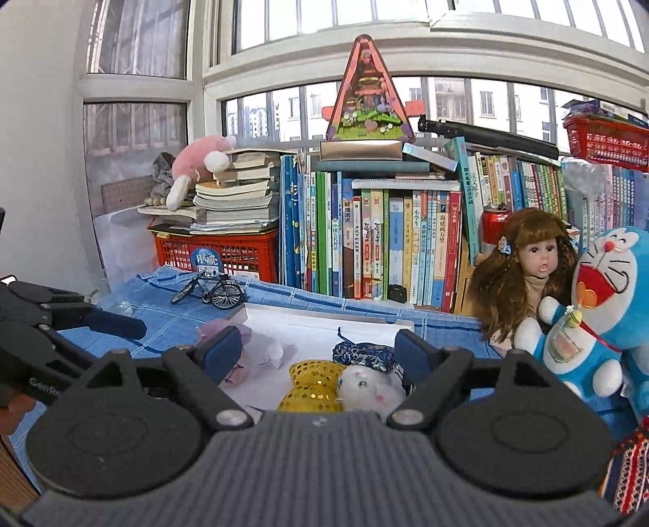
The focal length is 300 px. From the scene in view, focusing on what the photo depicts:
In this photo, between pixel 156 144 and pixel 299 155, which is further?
pixel 156 144

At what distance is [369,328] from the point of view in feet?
1.570

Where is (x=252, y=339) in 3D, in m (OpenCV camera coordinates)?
(-0.111, 0.132, 0.474)

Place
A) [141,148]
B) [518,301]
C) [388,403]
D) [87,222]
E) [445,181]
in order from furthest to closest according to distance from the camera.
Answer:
[141,148] → [87,222] → [445,181] → [518,301] → [388,403]

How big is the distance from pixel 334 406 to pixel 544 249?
1.199 feet

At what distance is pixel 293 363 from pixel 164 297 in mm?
397

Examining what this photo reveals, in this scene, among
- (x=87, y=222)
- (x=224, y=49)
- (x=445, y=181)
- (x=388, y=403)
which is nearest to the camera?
(x=388, y=403)

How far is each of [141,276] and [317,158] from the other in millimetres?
543

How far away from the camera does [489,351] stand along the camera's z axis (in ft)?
1.350

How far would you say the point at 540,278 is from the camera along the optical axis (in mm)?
374

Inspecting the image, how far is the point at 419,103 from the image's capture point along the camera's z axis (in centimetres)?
55.5

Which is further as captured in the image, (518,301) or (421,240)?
(421,240)

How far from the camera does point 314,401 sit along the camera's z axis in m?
0.304

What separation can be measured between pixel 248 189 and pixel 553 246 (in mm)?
557

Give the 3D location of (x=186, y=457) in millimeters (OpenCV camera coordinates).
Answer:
(-24, 35, 42)

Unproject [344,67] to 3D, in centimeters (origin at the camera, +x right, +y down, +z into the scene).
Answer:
(5.8, -48.6, 65.3)

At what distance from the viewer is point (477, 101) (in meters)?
0.641

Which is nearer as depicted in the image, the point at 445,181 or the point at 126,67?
the point at 445,181

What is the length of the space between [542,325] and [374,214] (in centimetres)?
36.7

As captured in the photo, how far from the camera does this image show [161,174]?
2.399 feet

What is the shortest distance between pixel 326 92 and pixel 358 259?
0.530 metres

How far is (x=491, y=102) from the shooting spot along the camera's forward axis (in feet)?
2.047

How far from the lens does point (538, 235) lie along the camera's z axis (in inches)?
14.07
